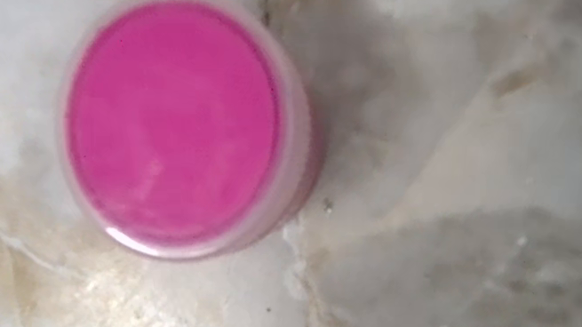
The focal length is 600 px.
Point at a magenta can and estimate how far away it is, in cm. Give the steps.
Position in the image: (188, 129)
Edge pixels: (63, 158), (305, 91)
Size in the image = √((305 - 63)² + (158 - 91)²) = 251 px
True size ≈ 3.3 cm
Distance = focal length × true size / size in the image = 600 × 3.3 / 251 = 7.9 cm
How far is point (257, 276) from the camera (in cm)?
11.1
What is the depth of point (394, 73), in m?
0.104
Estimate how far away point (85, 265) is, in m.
0.117
